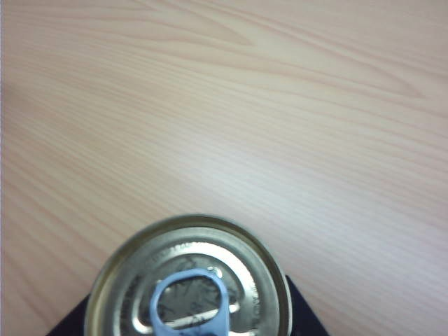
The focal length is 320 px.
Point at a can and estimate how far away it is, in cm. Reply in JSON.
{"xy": [208, 245], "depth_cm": 9.7}
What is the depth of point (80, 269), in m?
0.138
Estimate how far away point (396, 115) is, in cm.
18.2
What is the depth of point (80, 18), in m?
0.261
